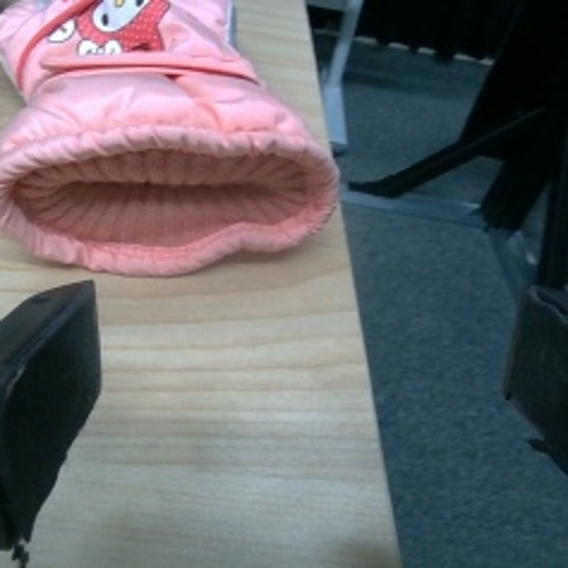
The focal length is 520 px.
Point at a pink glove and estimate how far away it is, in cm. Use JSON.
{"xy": [161, 171], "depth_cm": 14.0}
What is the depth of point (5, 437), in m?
0.07
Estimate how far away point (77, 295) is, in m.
0.09
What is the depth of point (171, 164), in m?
0.14
